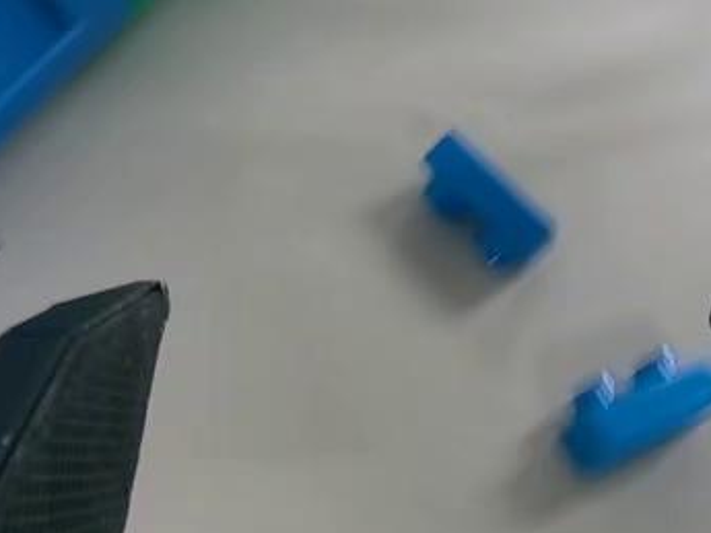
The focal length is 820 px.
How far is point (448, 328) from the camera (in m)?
0.170
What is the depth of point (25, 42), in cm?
14.9
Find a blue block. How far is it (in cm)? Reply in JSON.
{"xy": [470, 194], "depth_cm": 17.8}
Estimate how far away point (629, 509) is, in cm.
15.2
